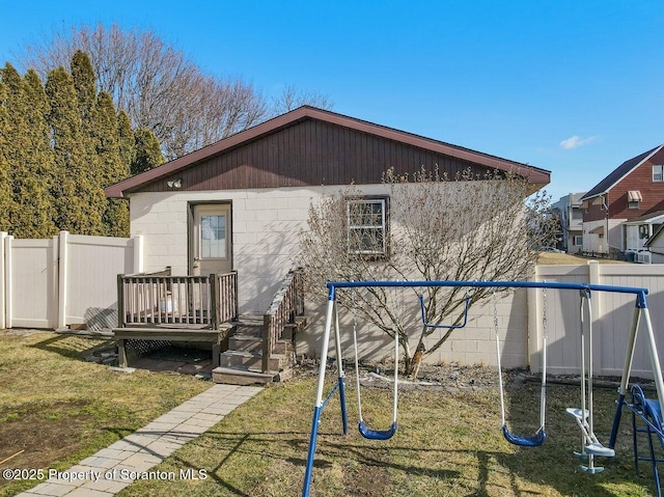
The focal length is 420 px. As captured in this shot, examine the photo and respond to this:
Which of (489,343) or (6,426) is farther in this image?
(489,343)

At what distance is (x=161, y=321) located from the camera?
7031 mm

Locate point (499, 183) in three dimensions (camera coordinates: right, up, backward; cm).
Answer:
(272, 106, -680)

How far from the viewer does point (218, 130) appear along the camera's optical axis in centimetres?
2388

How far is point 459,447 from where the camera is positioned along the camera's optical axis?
13.8 feet

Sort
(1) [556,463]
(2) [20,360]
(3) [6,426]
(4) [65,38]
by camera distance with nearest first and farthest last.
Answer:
(1) [556,463] → (3) [6,426] → (2) [20,360] → (4) [65,38]

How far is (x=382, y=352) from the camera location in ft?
24.7

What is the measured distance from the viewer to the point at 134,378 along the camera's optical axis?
6.50 meters

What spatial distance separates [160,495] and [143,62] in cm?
2260

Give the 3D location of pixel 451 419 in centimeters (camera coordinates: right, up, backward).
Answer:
(141, -202, -493)

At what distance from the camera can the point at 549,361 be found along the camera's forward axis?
6.67 meters

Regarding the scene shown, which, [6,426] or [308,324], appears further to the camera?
[308,324]

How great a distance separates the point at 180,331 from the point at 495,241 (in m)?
5.19

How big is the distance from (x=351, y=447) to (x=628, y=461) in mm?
2591

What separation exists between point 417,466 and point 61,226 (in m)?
12.7

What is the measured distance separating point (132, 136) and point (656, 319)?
16577 mm

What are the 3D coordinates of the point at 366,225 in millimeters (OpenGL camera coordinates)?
(601, 395, -7234)

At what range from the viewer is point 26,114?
11.4 m

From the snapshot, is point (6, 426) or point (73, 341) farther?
point (73, 341)

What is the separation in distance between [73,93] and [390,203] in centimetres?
1149

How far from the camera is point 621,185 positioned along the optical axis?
33344 mm

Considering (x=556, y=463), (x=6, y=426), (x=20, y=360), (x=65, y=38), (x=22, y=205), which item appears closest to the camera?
(x=556, y=463)

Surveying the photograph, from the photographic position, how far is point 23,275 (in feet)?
30.8
